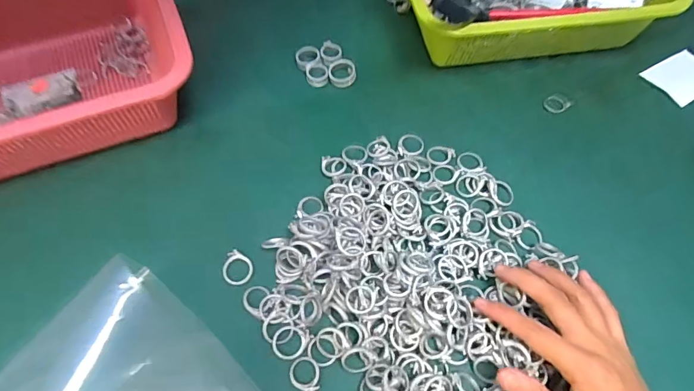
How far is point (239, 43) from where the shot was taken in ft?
1.594

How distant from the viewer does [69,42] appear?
0.480m

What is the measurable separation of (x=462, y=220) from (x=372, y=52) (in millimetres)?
205

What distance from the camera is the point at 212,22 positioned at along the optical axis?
502 millimetres

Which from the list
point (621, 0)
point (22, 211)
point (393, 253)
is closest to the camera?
point (393, 253)

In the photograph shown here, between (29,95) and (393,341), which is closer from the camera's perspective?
(393,341)

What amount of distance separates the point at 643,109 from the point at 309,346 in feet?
1.304

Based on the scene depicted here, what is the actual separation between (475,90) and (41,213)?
0.416 meters

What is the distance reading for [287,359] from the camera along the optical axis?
332mm

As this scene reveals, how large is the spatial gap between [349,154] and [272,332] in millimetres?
171

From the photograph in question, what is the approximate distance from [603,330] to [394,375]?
0.144 metres

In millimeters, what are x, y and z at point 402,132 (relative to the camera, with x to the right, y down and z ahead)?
(51, -59, 438)

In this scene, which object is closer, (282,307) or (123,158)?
(282,307)

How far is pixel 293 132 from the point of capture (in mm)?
445

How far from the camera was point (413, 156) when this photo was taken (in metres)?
0.421

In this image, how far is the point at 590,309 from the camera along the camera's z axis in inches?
12.62

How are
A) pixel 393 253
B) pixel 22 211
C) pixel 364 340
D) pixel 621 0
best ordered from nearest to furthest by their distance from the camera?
pixel 364 340
pixel 393 253
pixel 22 211
pixel 621 0

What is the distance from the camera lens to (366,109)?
0.455 meters

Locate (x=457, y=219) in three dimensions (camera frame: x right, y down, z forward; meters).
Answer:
(0.091, 0.020, 0.386)

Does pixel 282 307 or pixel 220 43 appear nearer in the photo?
pixel 282 307

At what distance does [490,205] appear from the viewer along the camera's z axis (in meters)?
0.400

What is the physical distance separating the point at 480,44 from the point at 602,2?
123 millimetres

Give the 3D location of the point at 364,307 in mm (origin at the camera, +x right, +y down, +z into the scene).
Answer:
(13, 80, 334)
